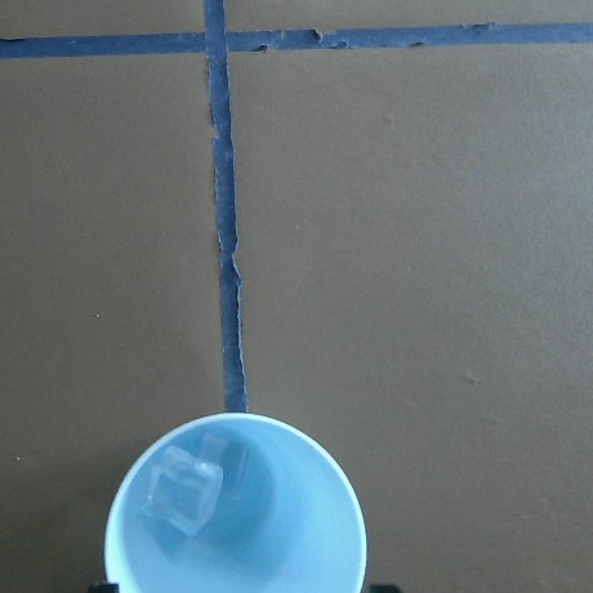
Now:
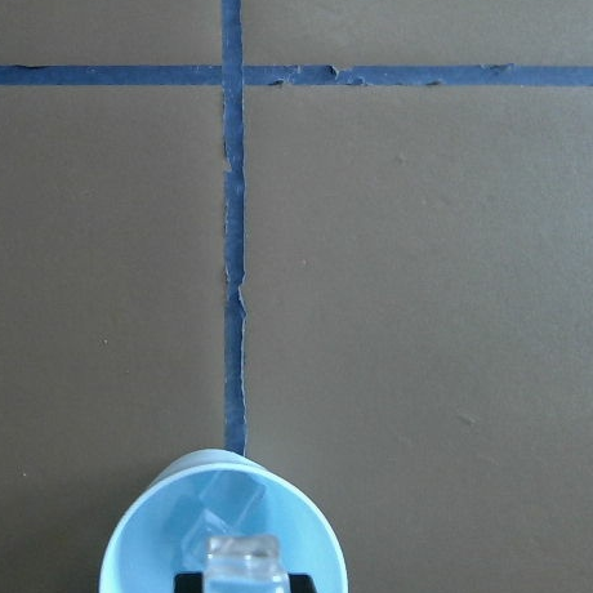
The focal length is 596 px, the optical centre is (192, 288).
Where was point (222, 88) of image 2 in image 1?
[206, 55]
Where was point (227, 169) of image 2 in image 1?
[215, 136]
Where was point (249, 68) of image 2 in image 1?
[232, 35]
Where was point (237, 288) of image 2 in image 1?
[231, 255]
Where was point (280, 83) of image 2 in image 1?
[264, 48]
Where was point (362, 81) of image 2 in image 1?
[346, 44]
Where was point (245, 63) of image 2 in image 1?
[228, 30]
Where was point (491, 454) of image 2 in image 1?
[497, 413]
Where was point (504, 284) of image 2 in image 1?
[499, 240]
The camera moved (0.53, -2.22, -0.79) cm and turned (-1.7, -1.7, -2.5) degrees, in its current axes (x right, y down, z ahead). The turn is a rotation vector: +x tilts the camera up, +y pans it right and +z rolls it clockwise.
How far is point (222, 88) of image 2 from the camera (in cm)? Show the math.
Same point in image 1: (206, 55)
Lens distortion: small
With the camera's turn undone = (206, 55) rotated by (1.7, 1.7, 2.5) degrees = (235, 35)
Shift in y = 35 - 88 = -53 px
Pixels from centre = 35 - 288 = -253 px
Depth = (focal length * move down - pixels from centre * move ahead) / shift = (596 * (-2.22) - (-253) * (-0.79)) / (-53) = (-1323.12 - 199.87) / (-53) = -1522.99 / (-53) = 28.7 cm
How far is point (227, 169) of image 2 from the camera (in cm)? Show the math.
Same point in image 1: (215, 136)
Lens distortion: small
With the camera's turn undone = (215, 136) rotated by (1.7, 1.7, 2.5) degrees = (240, 118)
Shift in y = 118 - 169 = -51 px
Pixels from centre = 118 - 288 = -170 px
Depth = (focal length * move down - pixels from centre * move ahead) / shift = (596 * (-2.22) - (-170) * (-0.79)) / (-51) = (-1323.12 - 134.3) / (-51) = -1457.42 / (-51) = 28.6 cm
